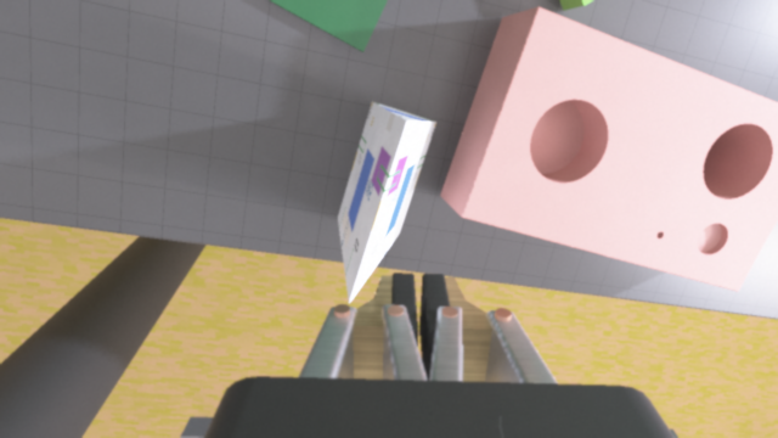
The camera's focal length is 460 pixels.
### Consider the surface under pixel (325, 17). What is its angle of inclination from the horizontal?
0 deg.

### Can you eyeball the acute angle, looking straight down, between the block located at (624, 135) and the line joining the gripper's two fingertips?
16 deg.

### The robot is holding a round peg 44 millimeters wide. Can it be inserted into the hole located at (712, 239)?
Nope.

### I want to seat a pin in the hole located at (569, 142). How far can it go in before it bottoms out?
24 millimeters.

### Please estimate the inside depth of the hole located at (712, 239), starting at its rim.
5 millimeters.

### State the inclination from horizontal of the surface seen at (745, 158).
90 deg.

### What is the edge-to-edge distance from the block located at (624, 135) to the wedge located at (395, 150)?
18 millimeters.

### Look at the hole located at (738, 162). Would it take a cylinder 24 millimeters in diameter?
Yep.

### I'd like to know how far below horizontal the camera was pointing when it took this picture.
70 deg.

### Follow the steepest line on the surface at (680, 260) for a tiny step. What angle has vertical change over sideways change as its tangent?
0 deg.

